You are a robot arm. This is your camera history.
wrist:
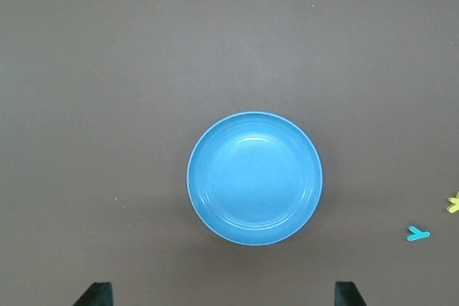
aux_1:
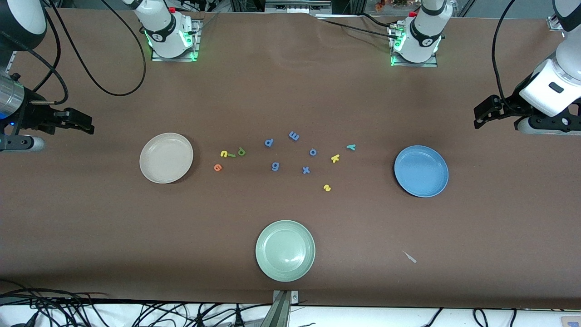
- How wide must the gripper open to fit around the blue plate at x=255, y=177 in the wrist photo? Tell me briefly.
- 0.197 m wide.
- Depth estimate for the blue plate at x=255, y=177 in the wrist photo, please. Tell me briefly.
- Around 0.564 m.
